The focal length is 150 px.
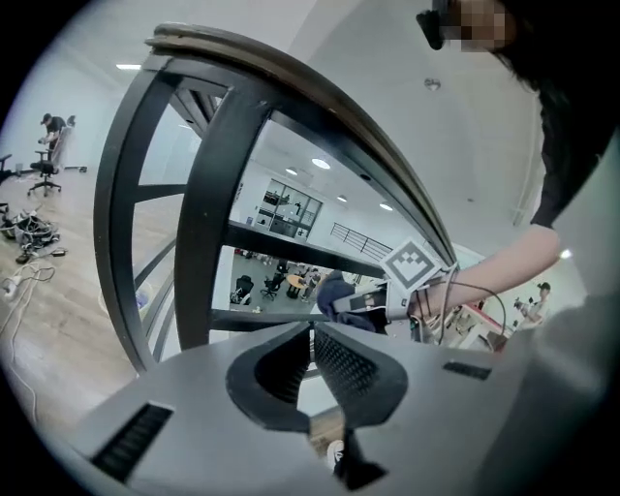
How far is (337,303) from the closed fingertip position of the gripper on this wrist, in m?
0.164

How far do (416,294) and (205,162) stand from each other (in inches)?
12.94

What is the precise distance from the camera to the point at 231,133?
12.2 centimetres

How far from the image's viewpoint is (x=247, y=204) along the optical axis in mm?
7491

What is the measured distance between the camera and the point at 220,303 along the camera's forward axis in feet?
2.888

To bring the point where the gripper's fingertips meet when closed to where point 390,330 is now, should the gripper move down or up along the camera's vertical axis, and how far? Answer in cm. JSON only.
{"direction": "down", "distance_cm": 8.2}

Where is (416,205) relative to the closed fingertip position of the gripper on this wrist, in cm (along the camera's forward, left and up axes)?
(23.0, -27.1, 16.9)

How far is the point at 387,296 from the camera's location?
201mm

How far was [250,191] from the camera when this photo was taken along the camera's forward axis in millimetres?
7285

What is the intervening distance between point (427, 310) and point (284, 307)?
19.814 ft

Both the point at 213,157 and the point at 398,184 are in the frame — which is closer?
the point at 213,157

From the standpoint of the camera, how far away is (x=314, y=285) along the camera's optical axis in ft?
20.649

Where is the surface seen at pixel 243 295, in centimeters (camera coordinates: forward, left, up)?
(416.2, 213.3, -146.6)

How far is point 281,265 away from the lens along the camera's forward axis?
7.718 metres

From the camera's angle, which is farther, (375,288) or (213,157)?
(375,288)

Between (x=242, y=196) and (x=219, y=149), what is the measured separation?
8.401 m

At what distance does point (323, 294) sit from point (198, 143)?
5.487 metres

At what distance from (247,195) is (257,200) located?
593mm

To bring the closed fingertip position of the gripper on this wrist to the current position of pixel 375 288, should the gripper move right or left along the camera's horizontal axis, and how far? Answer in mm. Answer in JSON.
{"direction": "right", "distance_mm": 95}

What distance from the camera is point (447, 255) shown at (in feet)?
2.293

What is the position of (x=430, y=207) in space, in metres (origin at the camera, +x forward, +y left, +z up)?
(0.364, -0.355, 0.123)

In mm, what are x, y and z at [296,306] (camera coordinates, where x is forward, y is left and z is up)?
(6048, 684, -2510)

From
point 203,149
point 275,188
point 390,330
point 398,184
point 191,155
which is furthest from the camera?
point 275,188

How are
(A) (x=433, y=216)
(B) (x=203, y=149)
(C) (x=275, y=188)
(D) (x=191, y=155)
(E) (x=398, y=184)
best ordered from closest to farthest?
1. (B) (x=203, y=149)
2. (E) (x=398, y=184)
3. (A) (x=433, y=216)
4. (D) (x=191, y=155)
5. (C) (x=275, y=188)

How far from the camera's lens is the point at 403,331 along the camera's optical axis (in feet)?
0.633

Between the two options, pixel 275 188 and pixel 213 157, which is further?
pixel 275 188
